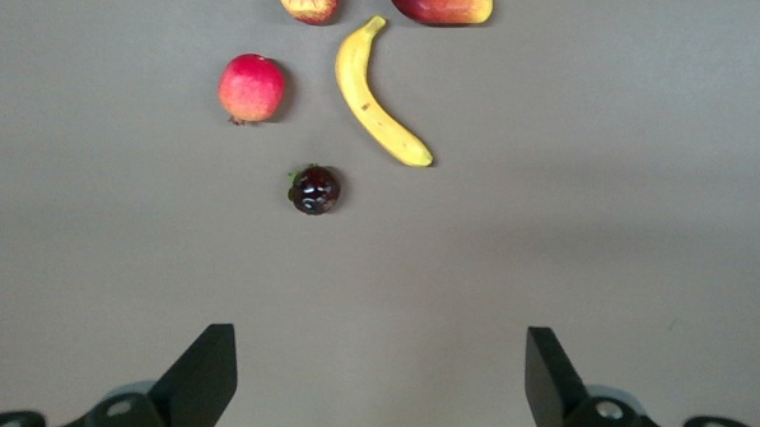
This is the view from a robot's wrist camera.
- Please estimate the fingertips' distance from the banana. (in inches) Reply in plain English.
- The fingertips are 17.4 inches from the banana.
